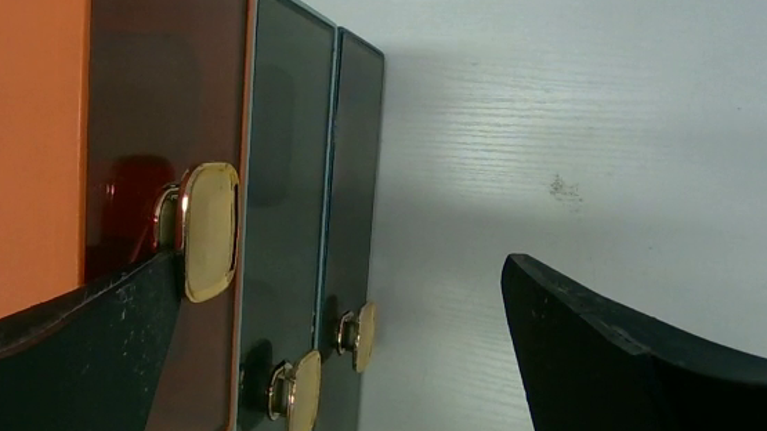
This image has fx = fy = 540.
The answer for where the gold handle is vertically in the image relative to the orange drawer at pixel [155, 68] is down.
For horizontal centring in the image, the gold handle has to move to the right.
